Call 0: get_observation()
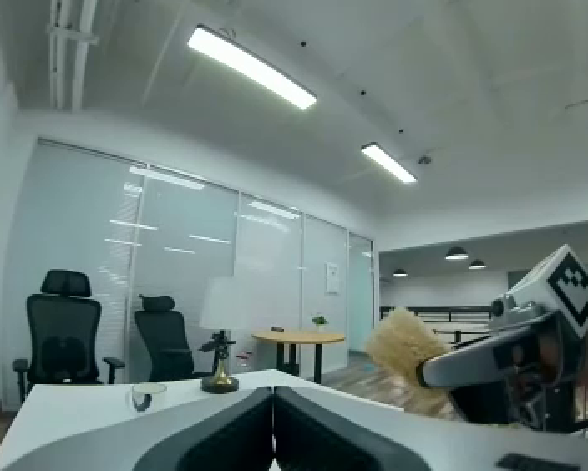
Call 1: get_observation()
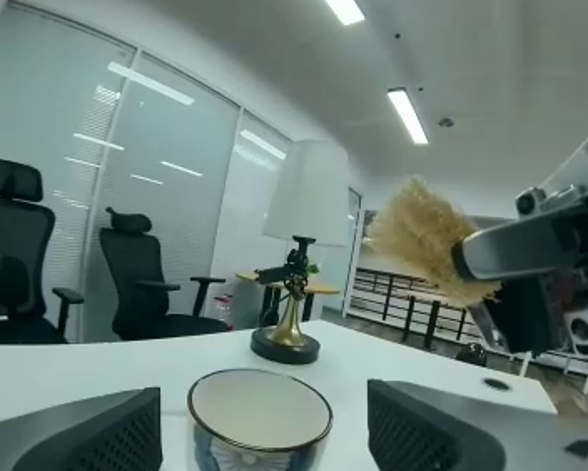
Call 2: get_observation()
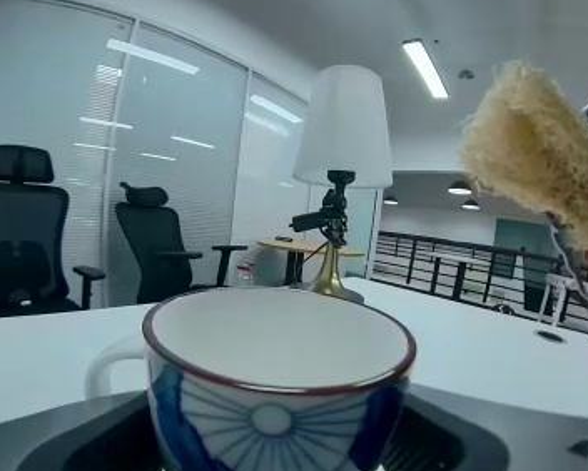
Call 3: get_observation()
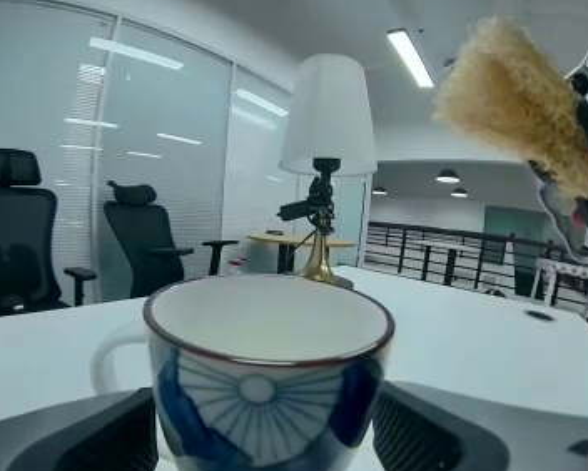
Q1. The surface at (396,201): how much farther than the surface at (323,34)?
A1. 8.1 ft

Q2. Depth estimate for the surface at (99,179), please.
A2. 4.7 ft

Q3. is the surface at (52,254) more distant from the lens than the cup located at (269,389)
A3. yes

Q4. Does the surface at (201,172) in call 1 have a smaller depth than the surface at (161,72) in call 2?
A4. no

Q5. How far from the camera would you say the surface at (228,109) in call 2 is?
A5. 6.9 ft

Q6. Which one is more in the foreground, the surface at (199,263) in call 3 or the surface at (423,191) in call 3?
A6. the surface at (199,263) in call 3

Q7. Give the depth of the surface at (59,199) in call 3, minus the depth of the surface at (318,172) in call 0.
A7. -9.4 ft

